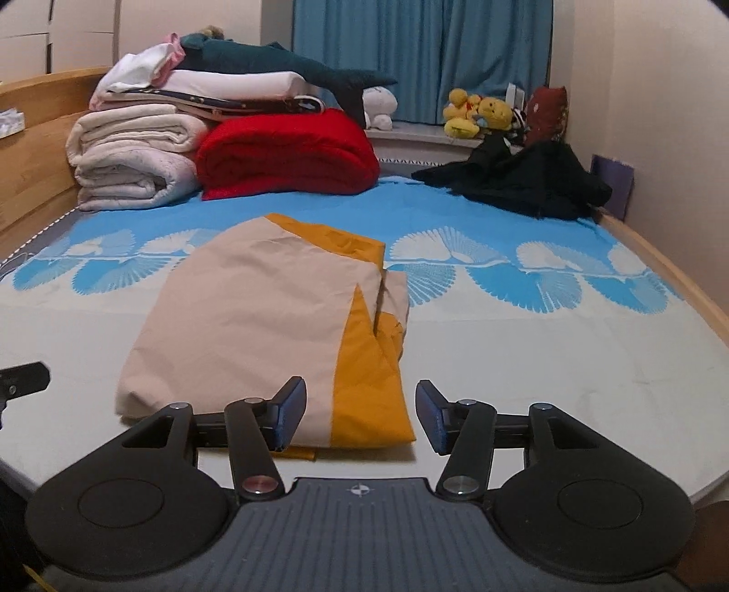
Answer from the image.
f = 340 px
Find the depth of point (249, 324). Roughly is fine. Approx. 37 centimetres.
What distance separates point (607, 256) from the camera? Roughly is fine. Approx. 76 centimetres.
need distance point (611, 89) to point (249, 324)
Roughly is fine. Approx. 197 centimetres.
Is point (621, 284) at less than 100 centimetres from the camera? Yes.
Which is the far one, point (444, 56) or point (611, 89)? Point (444, 56).
